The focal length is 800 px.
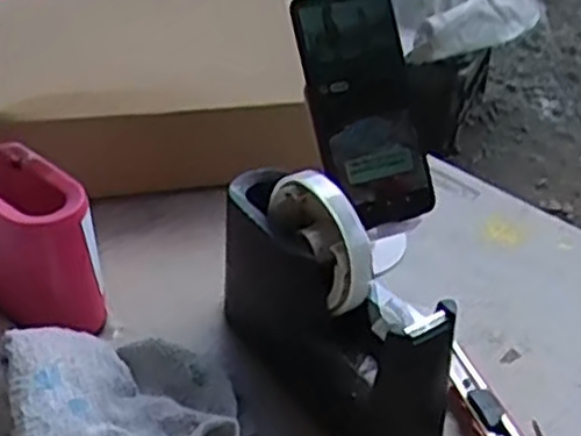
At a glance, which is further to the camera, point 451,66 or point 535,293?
point 451,66

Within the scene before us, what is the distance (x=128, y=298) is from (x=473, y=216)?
0.283 meters

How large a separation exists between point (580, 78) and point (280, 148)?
2467mm

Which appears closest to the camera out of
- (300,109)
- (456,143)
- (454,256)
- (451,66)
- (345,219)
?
(345,219)

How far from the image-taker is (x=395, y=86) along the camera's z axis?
1.846ft

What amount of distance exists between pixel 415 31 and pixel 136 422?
167.7cm

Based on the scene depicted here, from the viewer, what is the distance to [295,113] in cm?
55.5

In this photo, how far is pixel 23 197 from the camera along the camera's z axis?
0.525 m

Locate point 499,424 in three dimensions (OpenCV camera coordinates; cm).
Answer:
(12.1, 12.0, 45.7)

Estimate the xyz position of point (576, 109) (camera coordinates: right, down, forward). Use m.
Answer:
(0.913, -0.344, 2.557)

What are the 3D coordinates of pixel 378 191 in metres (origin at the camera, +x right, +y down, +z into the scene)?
(0.060, -0.018, 0.550)

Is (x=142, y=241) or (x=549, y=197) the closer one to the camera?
(x=142, y=241)

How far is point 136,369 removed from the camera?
1.626 ft

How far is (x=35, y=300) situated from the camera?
19.80 inches

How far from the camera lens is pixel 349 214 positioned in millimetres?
436

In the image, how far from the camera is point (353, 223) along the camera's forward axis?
1.427 ft

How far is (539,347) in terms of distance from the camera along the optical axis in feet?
1.756

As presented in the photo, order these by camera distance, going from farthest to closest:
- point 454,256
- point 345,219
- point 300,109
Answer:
point 454,256 > point 300,109 > point 345,219

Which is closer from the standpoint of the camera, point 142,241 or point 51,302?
point 51,302

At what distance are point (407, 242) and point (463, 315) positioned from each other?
3.54 inches

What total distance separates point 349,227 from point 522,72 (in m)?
2.485

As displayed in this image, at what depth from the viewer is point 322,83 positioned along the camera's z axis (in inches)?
21.40

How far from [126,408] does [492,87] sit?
2382mm
